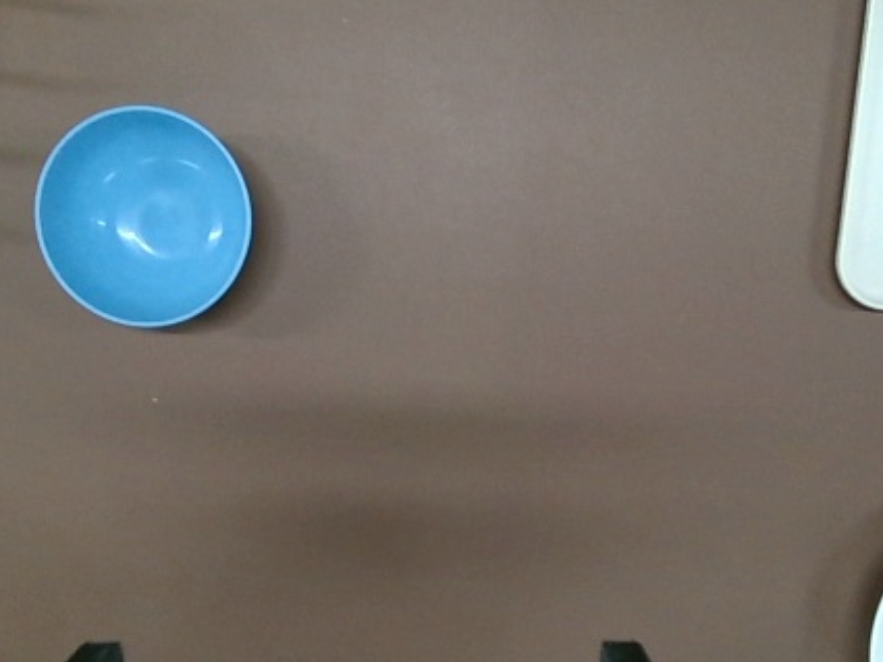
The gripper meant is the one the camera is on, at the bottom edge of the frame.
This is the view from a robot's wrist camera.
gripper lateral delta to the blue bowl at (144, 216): 17.0 centimeters left
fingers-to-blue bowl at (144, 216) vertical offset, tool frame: 12.1 centimeters up
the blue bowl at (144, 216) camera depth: 53.0 centimeters
